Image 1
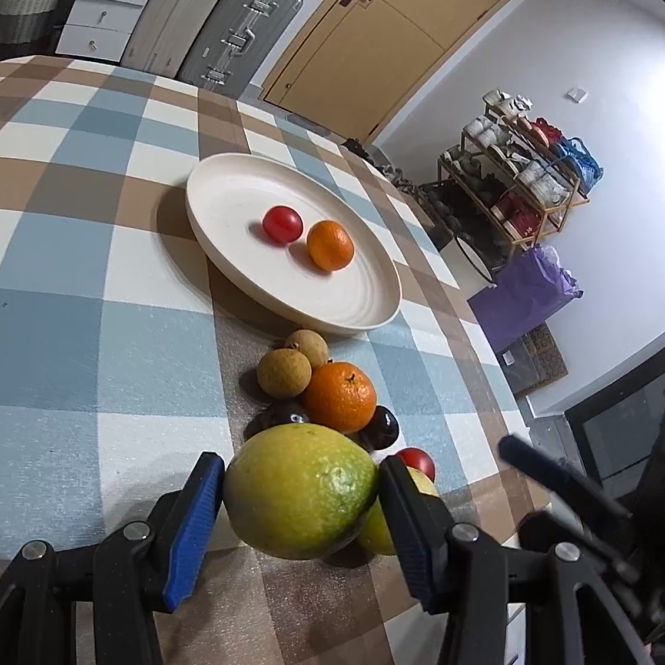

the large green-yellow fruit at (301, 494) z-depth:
10 cm
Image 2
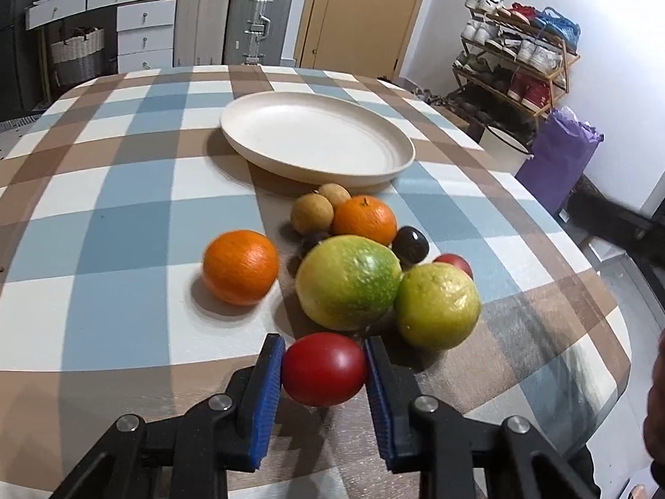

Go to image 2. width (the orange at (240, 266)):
5 cm
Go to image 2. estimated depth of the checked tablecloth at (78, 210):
22 cm
